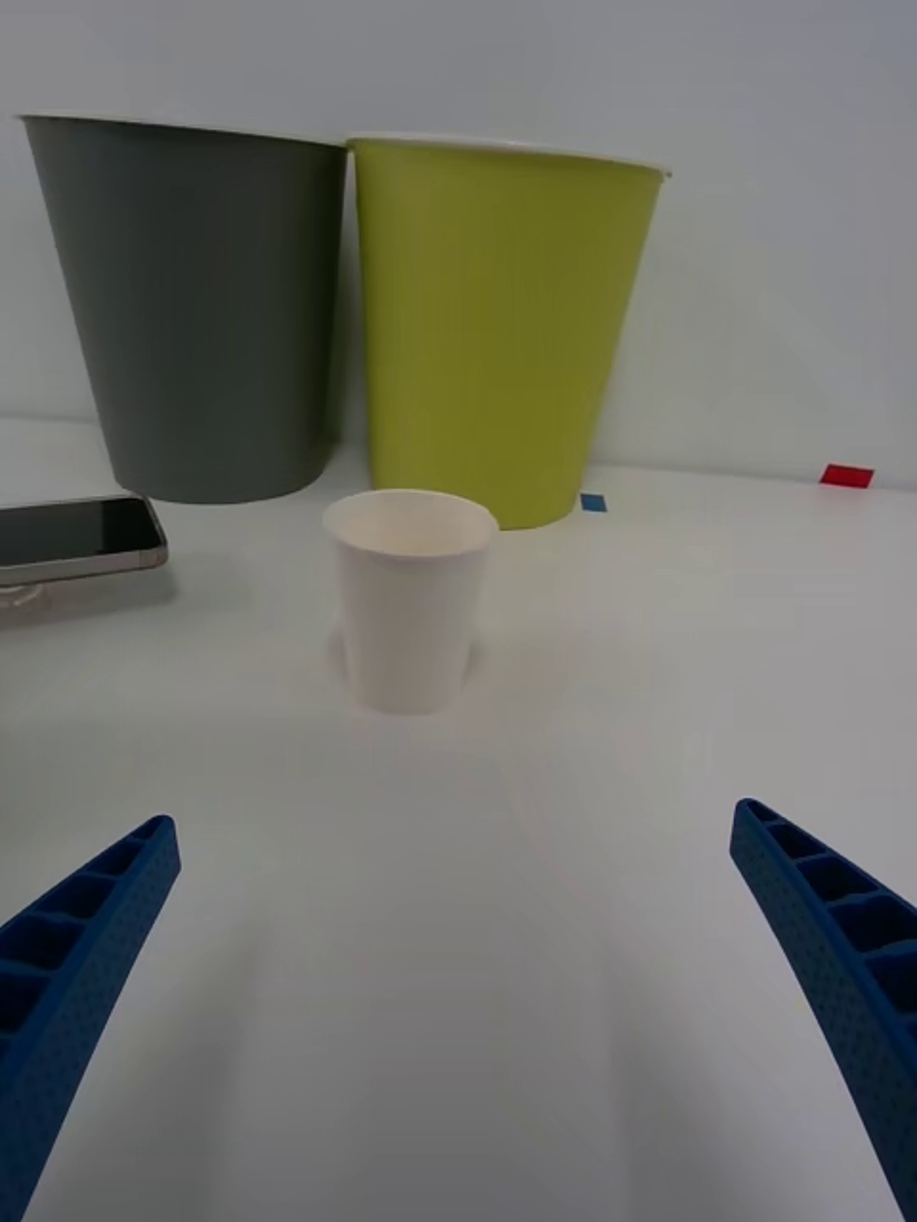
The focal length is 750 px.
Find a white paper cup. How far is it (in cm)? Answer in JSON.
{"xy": [409, 596], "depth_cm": 28.9}
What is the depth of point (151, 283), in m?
0.446
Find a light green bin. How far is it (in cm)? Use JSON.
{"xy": [501, 325], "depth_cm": 44.7}
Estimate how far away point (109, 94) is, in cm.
55.0
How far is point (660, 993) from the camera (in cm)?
22.3
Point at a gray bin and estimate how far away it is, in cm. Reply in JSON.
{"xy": [201, 306], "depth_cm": 45.6}
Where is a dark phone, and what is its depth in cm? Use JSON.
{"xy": [79, 539], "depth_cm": 37.6}
